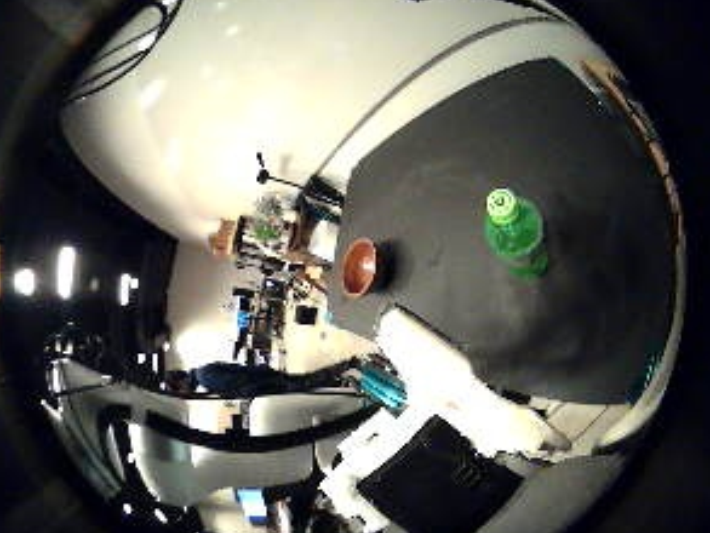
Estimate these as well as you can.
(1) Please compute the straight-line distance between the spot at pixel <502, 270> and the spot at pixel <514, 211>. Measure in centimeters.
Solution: 22.6 cm
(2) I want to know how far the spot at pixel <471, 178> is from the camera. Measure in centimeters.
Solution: 40.2 cm
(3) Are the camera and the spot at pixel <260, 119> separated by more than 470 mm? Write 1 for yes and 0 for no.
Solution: 1
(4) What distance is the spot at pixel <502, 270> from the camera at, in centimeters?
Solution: 30.8 cm
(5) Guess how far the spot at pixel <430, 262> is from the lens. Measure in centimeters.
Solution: 46.9 cm
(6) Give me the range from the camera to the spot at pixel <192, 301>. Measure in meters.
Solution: 4.663 m
